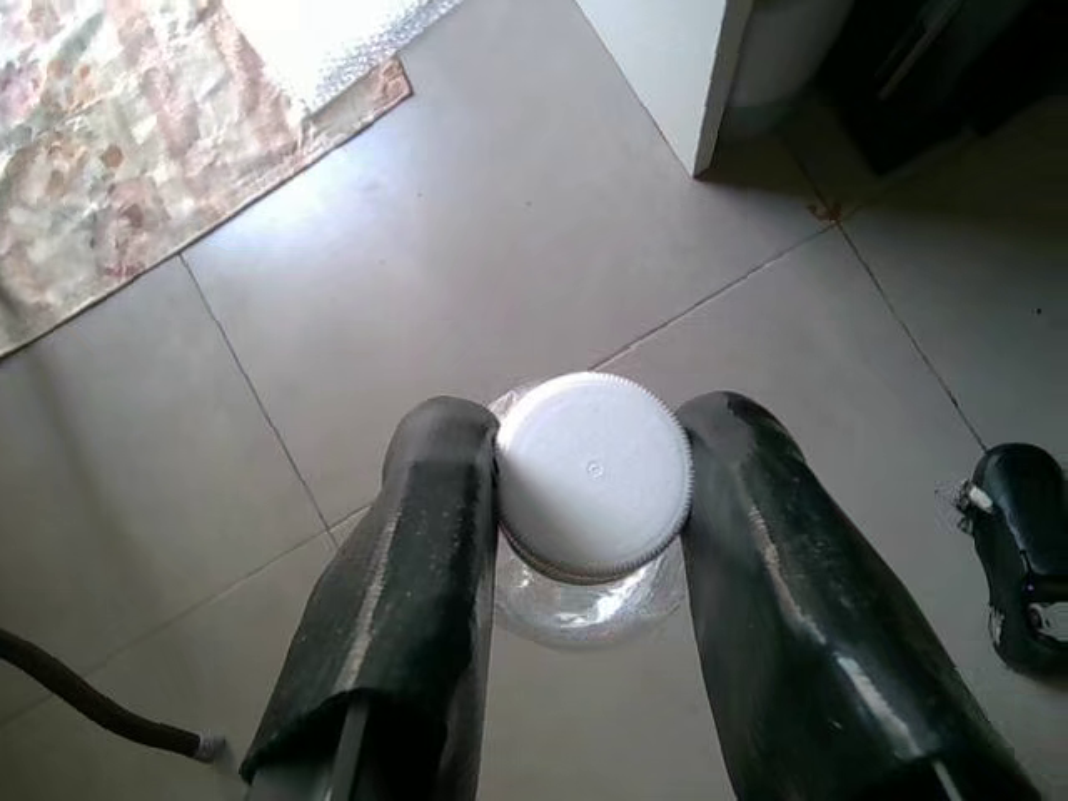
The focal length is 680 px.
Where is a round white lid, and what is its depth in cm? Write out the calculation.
Location: (594, 471)
Edges: (590, 372), (598, 581)
Apparent span = √((598 − 590)² + (581 − 372)²) = 209 px
Actual span ≈ 2.7 cm
Distance from the camera = focal length × actual span / apparent span = 680 × 2.7 / 209 = 8.8 cm
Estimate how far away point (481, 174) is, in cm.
67.1
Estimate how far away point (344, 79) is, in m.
0.698
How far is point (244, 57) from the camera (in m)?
0.721
